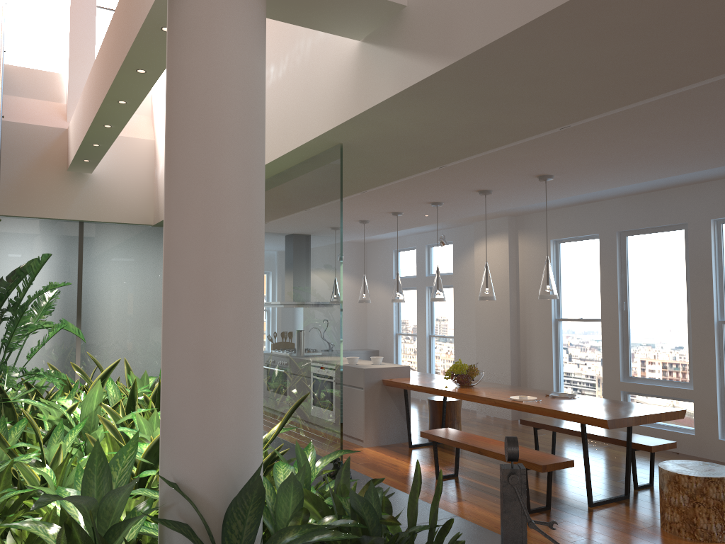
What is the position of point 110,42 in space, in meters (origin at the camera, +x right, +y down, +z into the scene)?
(-1.43, -1.30, 3.56)

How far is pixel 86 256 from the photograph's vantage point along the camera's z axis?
5.77m

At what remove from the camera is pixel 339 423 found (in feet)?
9.82

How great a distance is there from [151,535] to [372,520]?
2.53 ft

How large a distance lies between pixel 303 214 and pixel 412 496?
166 centimetres

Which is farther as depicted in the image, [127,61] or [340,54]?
[127,61]

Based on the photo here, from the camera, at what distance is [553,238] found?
7.89 m

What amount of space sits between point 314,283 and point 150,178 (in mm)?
3413

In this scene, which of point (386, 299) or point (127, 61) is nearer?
point (127, 61)

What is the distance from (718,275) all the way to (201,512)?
586cm

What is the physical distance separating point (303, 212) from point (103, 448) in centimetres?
165

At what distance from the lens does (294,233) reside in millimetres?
3506

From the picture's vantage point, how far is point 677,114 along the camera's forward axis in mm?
3464

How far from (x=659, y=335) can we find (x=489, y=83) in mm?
5349

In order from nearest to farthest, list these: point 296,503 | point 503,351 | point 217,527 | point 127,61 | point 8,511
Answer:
point 217,527 < point 296,503 < point 8,511 < point 127,61 < point 503,351

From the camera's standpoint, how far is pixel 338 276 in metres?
3.04

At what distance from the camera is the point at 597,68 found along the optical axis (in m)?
2.13

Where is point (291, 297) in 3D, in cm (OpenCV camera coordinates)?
(-40, 14, 352)

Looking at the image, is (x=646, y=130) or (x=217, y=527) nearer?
(x=217, y=527)

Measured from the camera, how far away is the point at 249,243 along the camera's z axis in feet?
6.56

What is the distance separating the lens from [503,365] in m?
8.42

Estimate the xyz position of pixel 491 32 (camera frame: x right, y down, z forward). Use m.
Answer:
(0.39, -0.73, 1.92)

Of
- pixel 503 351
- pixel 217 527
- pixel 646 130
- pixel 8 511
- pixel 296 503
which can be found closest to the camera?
pixel 217 527
